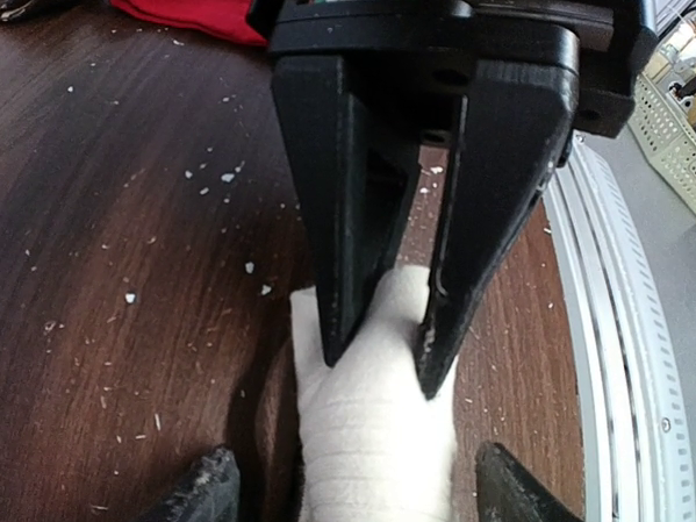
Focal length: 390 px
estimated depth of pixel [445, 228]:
7.6 centimetres
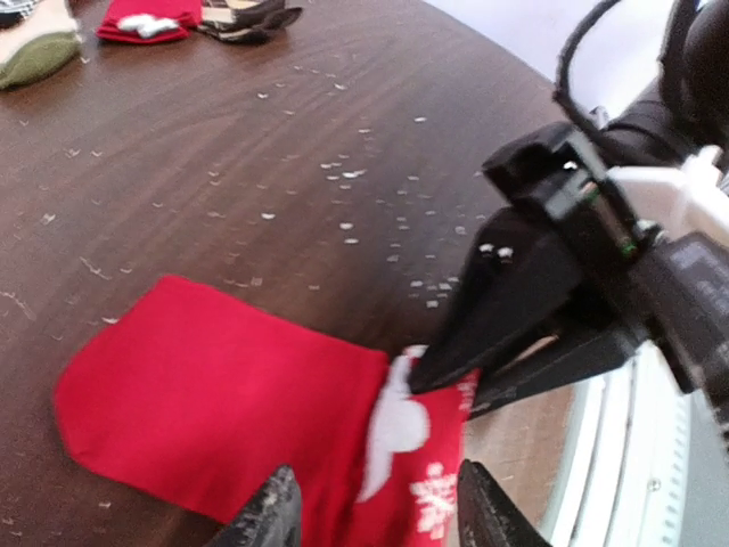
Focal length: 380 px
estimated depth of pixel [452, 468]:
11.6 centimetres
